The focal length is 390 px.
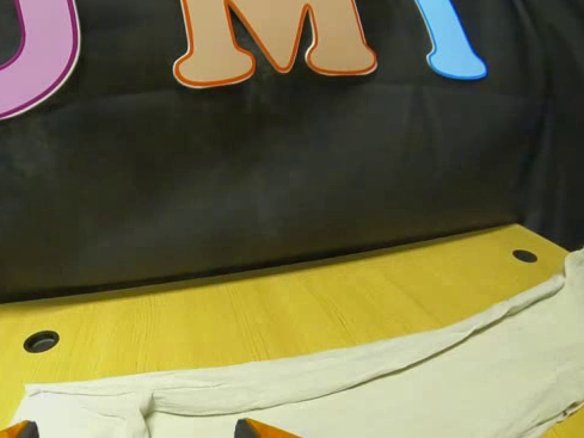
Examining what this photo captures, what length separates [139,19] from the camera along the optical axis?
377 mm

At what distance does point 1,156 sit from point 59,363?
30.6cm

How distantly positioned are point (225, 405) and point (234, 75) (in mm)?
425

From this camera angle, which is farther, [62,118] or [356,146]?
[356,146]

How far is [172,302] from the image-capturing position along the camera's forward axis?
51.0 cm

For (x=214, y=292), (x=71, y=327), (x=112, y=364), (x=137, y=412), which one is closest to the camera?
(x=137, y=412)

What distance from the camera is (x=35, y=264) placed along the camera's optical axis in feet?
1.455

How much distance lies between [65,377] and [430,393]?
0.399 metres

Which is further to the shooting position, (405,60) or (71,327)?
(405,60)

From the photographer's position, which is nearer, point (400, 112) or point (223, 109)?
point (223, 109)

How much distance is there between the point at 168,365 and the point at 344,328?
21.8 cm

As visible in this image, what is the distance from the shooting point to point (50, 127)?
1.240 feet

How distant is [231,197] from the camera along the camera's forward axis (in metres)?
0.521

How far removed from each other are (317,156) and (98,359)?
0.423 meters

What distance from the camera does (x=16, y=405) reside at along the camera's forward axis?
10.86 inches

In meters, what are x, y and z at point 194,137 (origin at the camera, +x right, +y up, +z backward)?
(-0.118, 0.118, -0.466)

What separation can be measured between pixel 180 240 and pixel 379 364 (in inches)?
12.75

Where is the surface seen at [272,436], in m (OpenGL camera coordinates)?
(0.000, -0.088, -0.121)

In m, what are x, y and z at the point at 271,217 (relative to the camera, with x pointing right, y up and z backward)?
(-0.029, 0.002, -0.559)

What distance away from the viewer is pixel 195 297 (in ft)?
1.728

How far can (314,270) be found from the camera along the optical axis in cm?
60.8

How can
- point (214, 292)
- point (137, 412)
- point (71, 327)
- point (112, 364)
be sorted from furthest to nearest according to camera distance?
point (214, 292) → point (71, 327) → point (112, 364) → point (137, 412)

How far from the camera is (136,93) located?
41.1 centimetres
